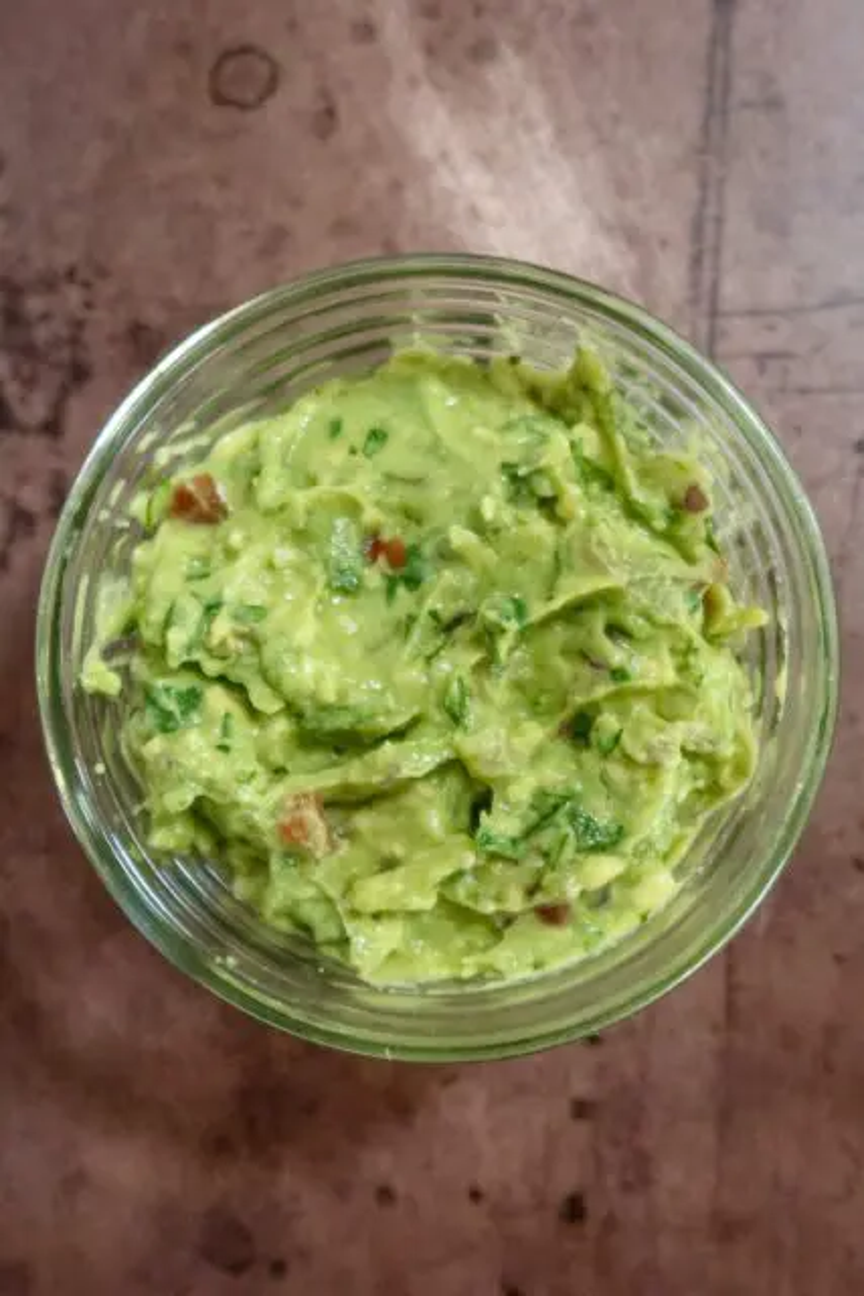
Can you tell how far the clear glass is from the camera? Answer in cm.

40.7 centimetres

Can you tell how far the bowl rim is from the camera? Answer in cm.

39.2 centimetres

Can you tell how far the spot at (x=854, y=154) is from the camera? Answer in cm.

41.9 centimetres

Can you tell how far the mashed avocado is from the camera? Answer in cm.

36.2 centimetres

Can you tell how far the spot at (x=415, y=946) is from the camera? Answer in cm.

37.4 centimetres

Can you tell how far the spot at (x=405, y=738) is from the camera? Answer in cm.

36.3 centimetres

